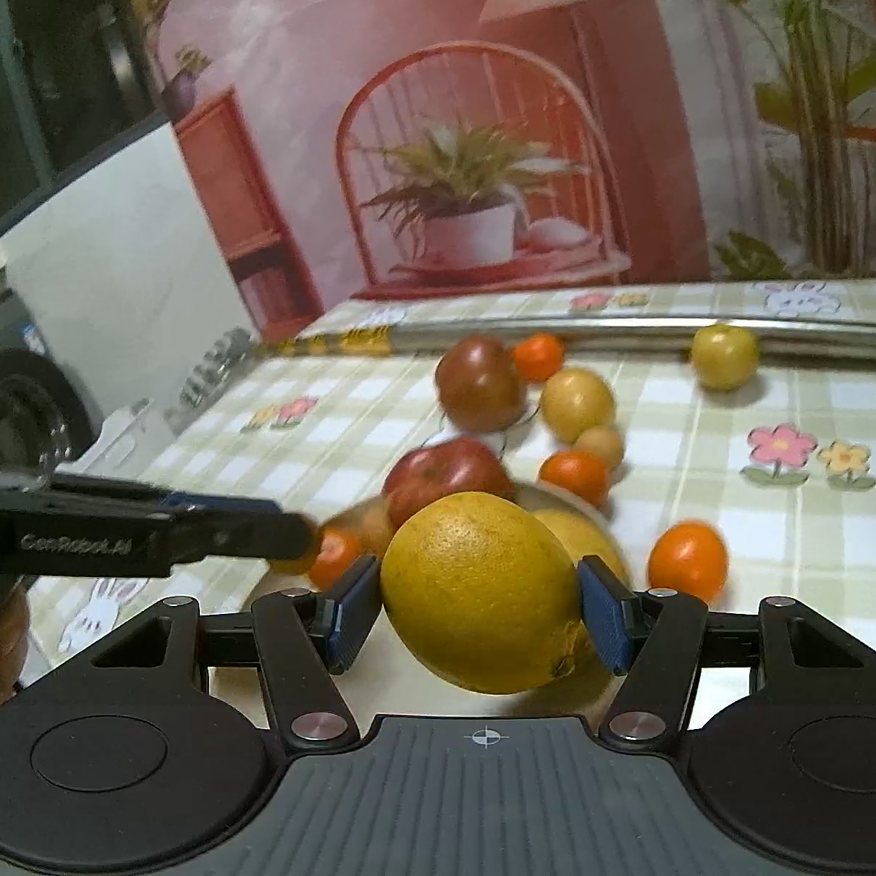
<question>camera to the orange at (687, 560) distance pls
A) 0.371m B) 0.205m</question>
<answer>B) 0.205m</answer>
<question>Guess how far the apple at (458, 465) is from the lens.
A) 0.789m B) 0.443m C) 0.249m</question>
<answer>C) 0.249m</answer>
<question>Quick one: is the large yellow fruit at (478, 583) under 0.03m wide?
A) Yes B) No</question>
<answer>B) No</answer>
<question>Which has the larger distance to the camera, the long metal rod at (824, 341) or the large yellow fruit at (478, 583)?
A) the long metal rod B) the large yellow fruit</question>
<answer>A) the long metal rod</answer>
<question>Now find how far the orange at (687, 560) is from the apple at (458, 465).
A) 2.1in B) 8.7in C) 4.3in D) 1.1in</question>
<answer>C) 4.3in</answer>
